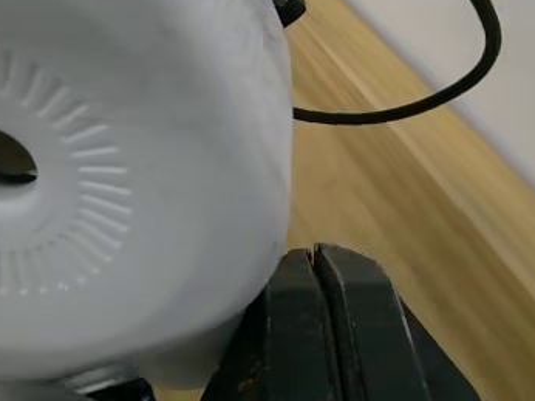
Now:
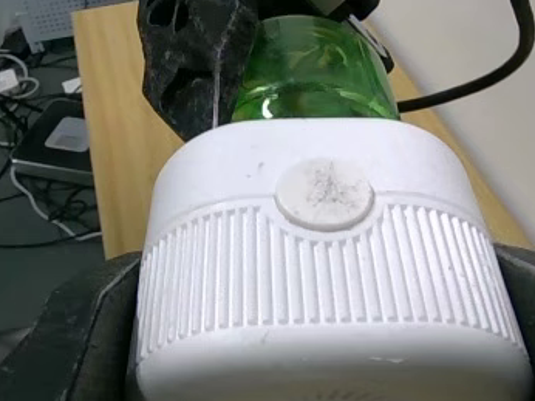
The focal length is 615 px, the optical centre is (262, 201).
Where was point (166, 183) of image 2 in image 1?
moved
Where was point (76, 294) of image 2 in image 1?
on the gripper
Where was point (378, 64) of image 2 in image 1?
moved
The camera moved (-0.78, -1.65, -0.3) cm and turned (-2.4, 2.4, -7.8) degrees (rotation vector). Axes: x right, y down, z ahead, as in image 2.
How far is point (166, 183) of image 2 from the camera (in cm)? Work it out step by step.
Match in image 1: it moved, so can't triangulate
Depth by eye ≈ 9.0 cm
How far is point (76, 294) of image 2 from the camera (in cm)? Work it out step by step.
Match in image 1: it moves with the camera, so can't triangulate
Depth by eye ≈ 7.9 cm
